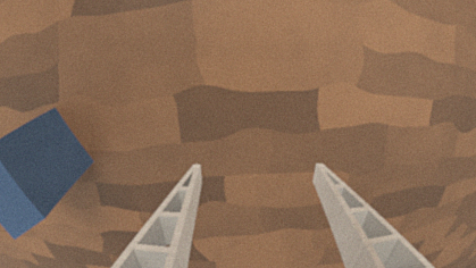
Which is the shorter reach from the fingertips, the spot at pixel 238,120 or the block?
Answer: the spot at pixel 238,120
